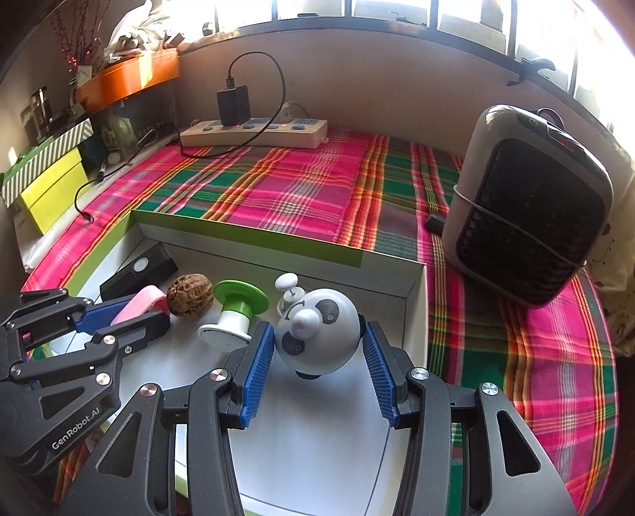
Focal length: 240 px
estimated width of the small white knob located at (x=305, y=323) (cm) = 1.3
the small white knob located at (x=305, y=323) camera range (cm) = 10.7
